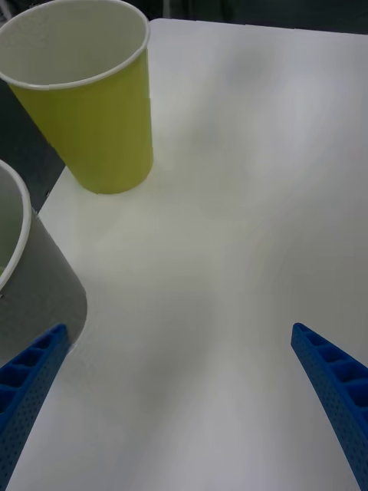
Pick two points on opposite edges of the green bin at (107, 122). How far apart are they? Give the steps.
Physical size ~ 17.5 cm
Opposite edges: (17, 99), (148, 95)
Apparent size = sqrt((148 - 17)**2 + (99 - 95)**2) = 131 px
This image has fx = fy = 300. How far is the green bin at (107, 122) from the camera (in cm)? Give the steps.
Distance = focal length * physical size / apparent size = 300 * 17.5 / 131 = 40.1 cm
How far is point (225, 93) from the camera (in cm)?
66.6
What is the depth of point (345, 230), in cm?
48.9
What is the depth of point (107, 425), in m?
0.377
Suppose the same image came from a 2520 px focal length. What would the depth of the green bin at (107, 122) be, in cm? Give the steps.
Distance = focal length * physical size / apparent size = 2520 * 17.5 / 131 = 336.6 cm
